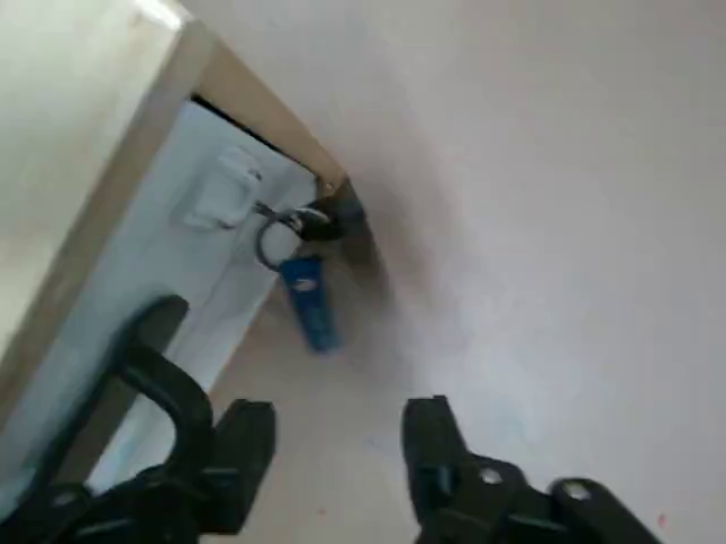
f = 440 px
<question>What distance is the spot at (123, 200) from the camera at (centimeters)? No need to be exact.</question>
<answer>8 centimeters</answer>
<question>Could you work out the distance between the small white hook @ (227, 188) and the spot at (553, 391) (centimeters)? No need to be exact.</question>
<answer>25 centimeters</answer>
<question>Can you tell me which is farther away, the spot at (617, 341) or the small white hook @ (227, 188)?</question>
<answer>The spot at (617, 341)</answer>
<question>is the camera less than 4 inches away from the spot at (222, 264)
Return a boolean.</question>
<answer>False</answer>
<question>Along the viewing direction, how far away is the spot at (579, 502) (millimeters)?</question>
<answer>87 millimeters</answer>
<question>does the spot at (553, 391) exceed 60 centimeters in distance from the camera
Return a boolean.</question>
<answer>False</answer>
